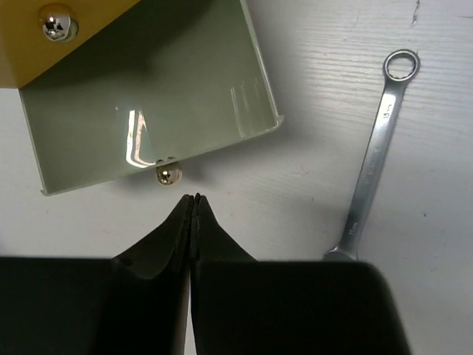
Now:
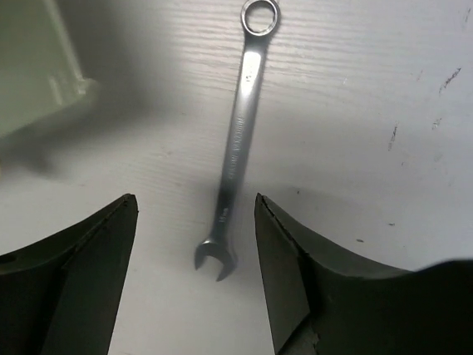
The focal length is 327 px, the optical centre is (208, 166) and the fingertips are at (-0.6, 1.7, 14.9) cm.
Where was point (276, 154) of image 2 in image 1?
[406, 179]
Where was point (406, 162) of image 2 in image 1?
out of view
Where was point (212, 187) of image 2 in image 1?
[341, 204]
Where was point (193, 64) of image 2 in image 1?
[335, 102]
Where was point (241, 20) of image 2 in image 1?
[383, 68]
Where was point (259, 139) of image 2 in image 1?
[391, 166]
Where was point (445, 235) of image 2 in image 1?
out of view
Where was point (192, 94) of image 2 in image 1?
[332, 126]
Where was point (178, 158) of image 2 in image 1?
[313, 177]
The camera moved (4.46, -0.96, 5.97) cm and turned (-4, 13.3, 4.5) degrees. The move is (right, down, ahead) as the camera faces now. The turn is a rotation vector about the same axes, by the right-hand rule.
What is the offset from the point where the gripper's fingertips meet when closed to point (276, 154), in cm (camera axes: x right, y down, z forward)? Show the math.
Match in image 1: (406, 179)
Lens distortion: small, but the shift is too small to rely on once the turn is undone
Estimated depth ≈ 21.2 cm
Right of the camera = (x - centre x) * depth / focal length = (276 - 208) * 21.2 / 327 = 4.4 cm
Down from the camera = (y - centre y) * depth / focal length = (154 - 166) * 21.2 / 327 = -0.8 cm
From the fingertips = (right, down, depth) - fingertips = (4.4, -0.8, 21.2) - (-0.6, 1.7, 14.9) = (5.0, -2.5, 6.3) cm
Would the fingertips close on that exact spot? no
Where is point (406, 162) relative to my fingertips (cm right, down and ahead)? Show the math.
Match in image 1: out of view, so can't triangulate
Estimated depth ≈ 19.6 cm
Right of the camera = (x - centre x) * depth / focal length = (406 - 208) * 19.6 / 327 = 11.9 cm
Down from the camera = (y - centre y) * depth / focal length = (162 - 166) * 19.6 / 327 = -0.2 cm
From the fingertips = (right, down, depth) - fingertips = (11.9, -0.2, 19.6) - (-0.6, 1.7, 14.9) = (12.5, -1.9, 4.7) cm
Would the fingertips close on that exact spot? no
